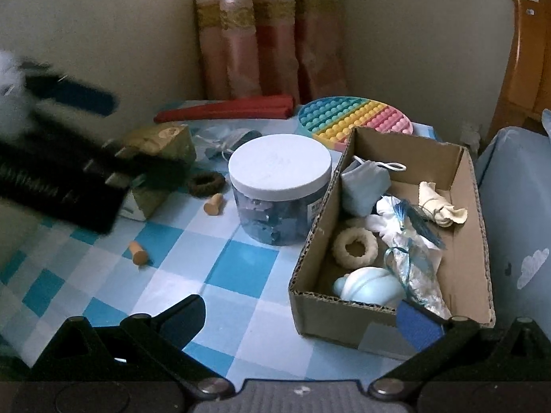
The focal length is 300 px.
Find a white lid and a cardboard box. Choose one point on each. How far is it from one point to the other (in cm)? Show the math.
White lid: pixel (282, 166), depth ≈ 26.7 cm
Cardboard box: pixel (320, 314), depth ≈ 19.1 cm
Offset across the image ≈ 11.8 cm
Depth offset = 26.7 - 19.1 = 7.6 cm
Total distance = sqrt(offset across the image^2 + depth offset^2) = sqrt(11.8^2 + 7.6^2) = 14.0 cm
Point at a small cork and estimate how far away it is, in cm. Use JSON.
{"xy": [140, 256], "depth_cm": 27.1}
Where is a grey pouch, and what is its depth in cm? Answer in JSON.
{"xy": [364, 179], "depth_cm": 28.5}
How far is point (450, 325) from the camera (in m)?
0.09
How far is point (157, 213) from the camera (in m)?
0.33
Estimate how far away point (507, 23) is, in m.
0.69
